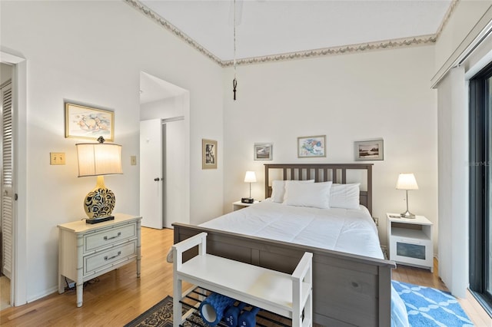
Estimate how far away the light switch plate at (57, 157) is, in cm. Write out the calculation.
Edges: (49, 158), (65, 158)
Real size ≈ 14.6 cm
Size in the image = 65 - 49 = 16 px
Focal length ≈ 220 px
Distance from the camera = focal length · real size / size in the image = 220 · 14.6 / 16 = 200.8 cm
